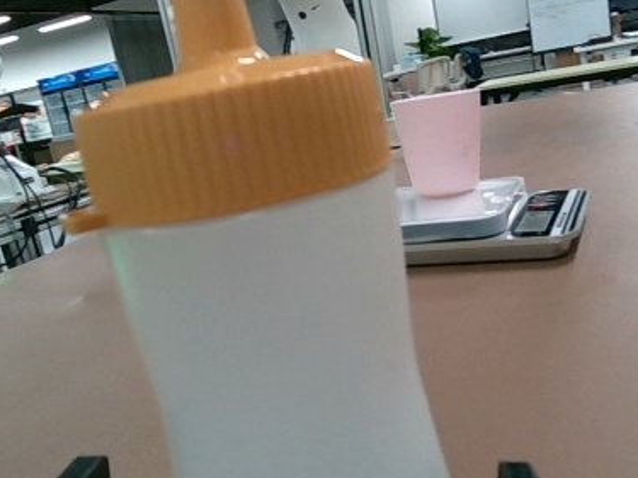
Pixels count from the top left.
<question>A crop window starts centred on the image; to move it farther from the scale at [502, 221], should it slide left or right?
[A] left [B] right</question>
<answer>[A] left</answer>
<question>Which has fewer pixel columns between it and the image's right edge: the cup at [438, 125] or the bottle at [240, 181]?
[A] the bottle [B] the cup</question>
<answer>[B] the cup</answer>
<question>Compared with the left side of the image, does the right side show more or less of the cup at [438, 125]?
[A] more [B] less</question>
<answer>[A] more</answer>
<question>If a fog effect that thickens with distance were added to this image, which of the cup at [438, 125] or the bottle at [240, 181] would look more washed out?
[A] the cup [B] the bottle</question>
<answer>[A] the cup</answer>
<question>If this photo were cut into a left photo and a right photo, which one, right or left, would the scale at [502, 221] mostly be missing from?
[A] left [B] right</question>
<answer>[A] left</answer>
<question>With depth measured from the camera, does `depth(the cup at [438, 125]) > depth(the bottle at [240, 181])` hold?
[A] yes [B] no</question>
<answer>[A] yes</answer>
